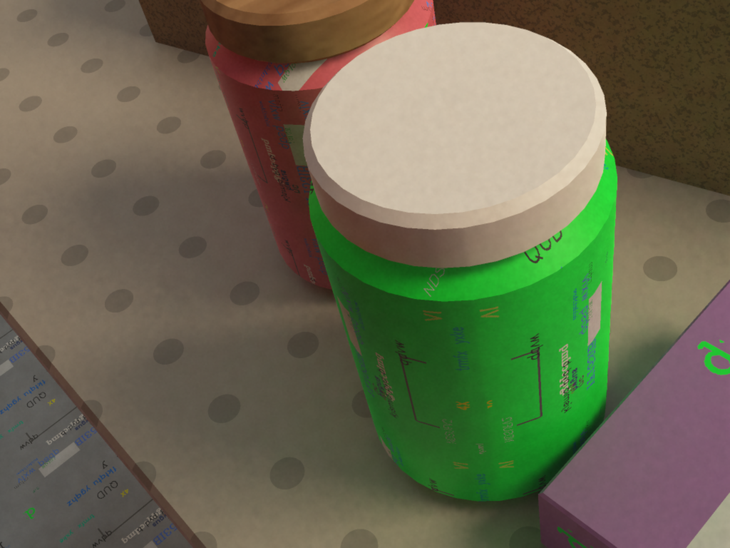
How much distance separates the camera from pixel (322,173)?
About 18.5 cm.

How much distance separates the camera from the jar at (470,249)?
About 17.6 cm.

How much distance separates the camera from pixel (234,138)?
About 37.0 cm.

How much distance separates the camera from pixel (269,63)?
About 24.2 cm.

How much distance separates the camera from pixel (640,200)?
About 31.5 cm.

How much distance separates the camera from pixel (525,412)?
About 21.8 cm.

